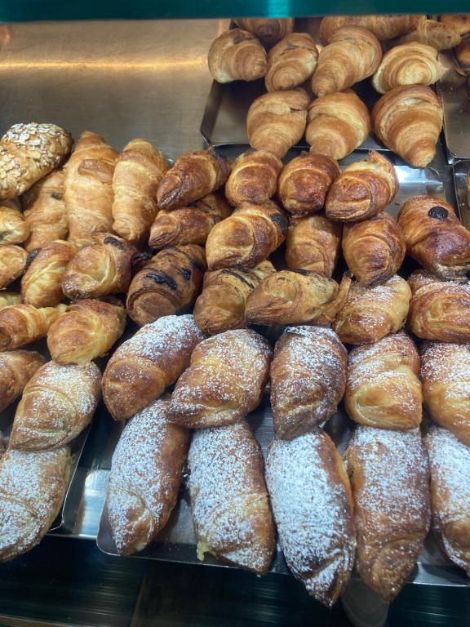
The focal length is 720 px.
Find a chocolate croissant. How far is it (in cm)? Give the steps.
Position in the image: (306, 379)
Endpoints: (290, 439), (318, 326)
Span in pixels = √((318 - 290)² + (439 - 326)²) = 116 px
Physical span ≈ 9.9 cm
Distance from the camera = focal length × physical span / span in pixels = 720 × 9.9 / 116 = 61.4 cm
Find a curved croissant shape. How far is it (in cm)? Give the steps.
Position in the image: (410, 122)
Endpoints: (399, 87), (422, 166)
Span in pixels = √((422 - 399)² + (166 - 87)²) = 82 px
Physical span ≈ 9.4 cm
Distance from the camera = focal length × physical span / span in pixels = 720 × 9.4 / 82 = 82.5 cm
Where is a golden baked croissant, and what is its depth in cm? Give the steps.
Position in the image: (313, 512)
Endpoints: (299, 437), (330, 606)
Span in pixels = √((330 - 299)² + (606 - 437)²) = 172 px
Physical span ≈ 13.8 cm
Distance from the camera = focal length × physical span / span in pixels = 720 × 13.8 / 172 = 57.8 cm
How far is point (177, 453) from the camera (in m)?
0.642
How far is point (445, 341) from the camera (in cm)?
66.0
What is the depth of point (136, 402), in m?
0.655
